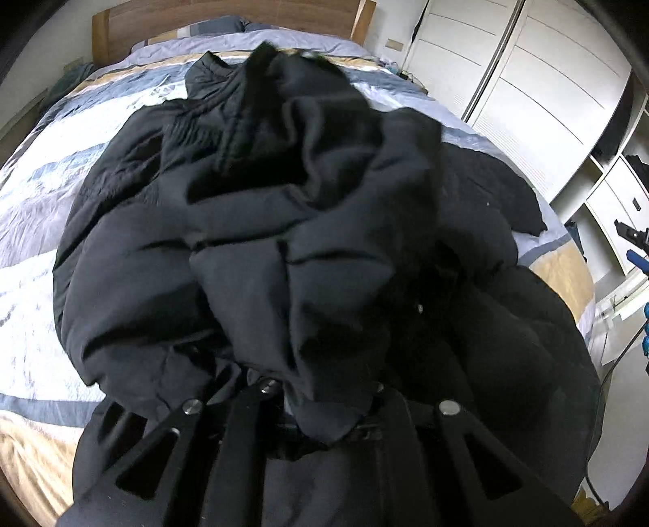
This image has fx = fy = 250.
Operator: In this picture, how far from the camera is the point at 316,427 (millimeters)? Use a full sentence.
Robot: The point at 316,427 is at a depth of 75 millimeters.
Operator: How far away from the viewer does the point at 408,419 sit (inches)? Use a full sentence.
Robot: Seen from the camera, the point at 408,419 lies at a depth of 2.5 inches.
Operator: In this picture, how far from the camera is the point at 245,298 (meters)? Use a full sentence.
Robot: Measured from the camera, the point at 245,298 is 0.078 meters away.
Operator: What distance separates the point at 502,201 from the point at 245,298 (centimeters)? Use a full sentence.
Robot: The vector from the point at 502,201 to the point at 245,298 has a length of 41.2 centimeters.
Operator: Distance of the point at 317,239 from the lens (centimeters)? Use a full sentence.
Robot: From the lens, the point at 317,239 is about 7.4 centimeters away.
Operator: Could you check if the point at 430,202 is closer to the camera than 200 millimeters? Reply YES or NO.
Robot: YES
